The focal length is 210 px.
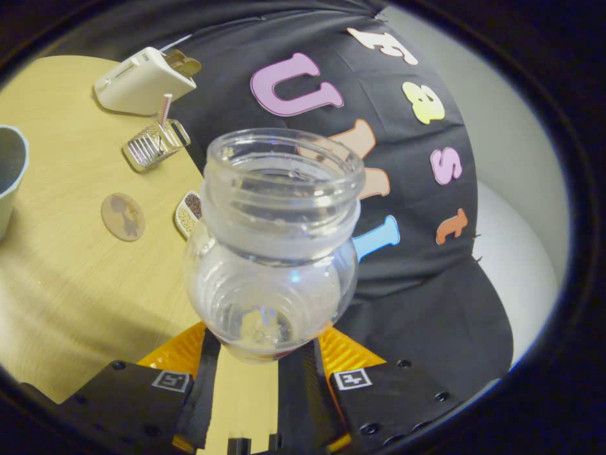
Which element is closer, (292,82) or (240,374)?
(240,374)

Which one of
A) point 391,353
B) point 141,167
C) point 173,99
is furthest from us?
point 391,353

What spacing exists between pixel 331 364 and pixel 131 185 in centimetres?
39.6

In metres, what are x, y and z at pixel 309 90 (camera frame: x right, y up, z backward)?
(0.053, 0.561, -0.618)

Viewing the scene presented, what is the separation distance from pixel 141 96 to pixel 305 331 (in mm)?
514

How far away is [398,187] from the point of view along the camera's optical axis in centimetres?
81.6

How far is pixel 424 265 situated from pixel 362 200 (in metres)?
0.532

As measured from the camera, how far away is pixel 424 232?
3.008ft

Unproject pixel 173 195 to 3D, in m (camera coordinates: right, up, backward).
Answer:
(-0.272, 0.083, -0.391)

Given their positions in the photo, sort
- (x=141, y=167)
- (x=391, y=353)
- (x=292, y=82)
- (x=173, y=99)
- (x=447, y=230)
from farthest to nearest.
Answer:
(x=447, y=230), (x=391, y=353), (x=292, y=82), (x=173, y=99), (x=141, y=167)

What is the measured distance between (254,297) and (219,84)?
828 millimetres

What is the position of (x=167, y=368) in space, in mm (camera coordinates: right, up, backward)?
(-57, -74, -61)

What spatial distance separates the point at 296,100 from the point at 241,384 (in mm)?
928

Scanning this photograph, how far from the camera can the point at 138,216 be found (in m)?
0.264

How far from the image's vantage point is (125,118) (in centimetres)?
29.0

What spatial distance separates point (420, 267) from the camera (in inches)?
37.35

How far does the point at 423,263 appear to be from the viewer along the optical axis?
952 millimetres

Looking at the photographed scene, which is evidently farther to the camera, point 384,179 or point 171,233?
point 384,179

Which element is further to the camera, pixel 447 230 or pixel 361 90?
pixel 447 230

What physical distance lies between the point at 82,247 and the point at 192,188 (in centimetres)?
36.8

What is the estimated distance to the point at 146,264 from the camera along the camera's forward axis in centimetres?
24.6

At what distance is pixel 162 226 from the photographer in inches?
12.51

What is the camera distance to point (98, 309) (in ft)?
0.438
